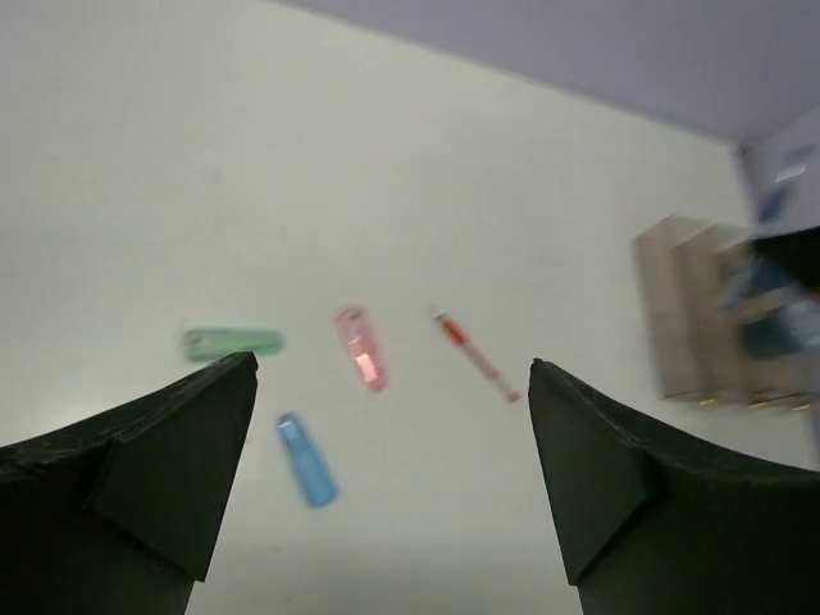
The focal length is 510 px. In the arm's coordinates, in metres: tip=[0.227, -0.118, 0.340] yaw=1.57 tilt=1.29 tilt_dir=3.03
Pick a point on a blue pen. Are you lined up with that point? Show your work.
Blue pen: pixel (309, 464)
Where the gripper would land, going straight down: (263, 464)
Offset right in the image ~ 0.038 m
Offset up in the image ~ 0.001 m
Image right, in the arm's axes = (cos(yaw), sin(yaw)) = (cos(1.57), sin(1.57)) = (0.001, 1.000)
Image up, in the arm's axes = (-sin(yaw), cos(yaw)) = (-1.000, 0.001)
Move = offset right * image right + offset up * image up = 0.038 * (0.001, 1.000) + 0.001 * (-1.000, 0.001) = (-0.001, 0.038) m
Target = tip + move = (0.227, -0.118) + (-0.001, 0.038) = (0.226, -0.080) m
Distance to move = sqrt((-0.001)**2 + 0.038**2) = 0.038 m
Lined up (within 0.02 m)? 0.038 >= 0.02, so no
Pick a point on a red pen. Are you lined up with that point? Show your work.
Red pen: pixel (454, 332)
Where the gripper would land, going straight down: (263, 464)
Offset right in the image ~ 0.182 m
Offset up in the image ~ 0.144 m
Image right, in the arm's axes = (cos(yaw), sin(yaw)) = (cos(1.57), sin(1.57)) = (0.001, 1.000)
Image up, in the arm's axes = (-sin(yaw), cos(yaw)) = (-1.000, 0.001)
Move = offset right * image right + offset up * image up = 0.182 * (0.001, 1.000) + 0.144 * (-1.000, 0.001) = (-0.144, 0.182) m
Target = tip + move = (0.227, -0.118) + (-0.144, 0.182) = (0.083, 0.064) m
Distance to move = sqrt((-0.144)**2 + 0.182**2) = 0.232 m
Lined up (within 0.02 m)? 0.232 >= 0.02, so no
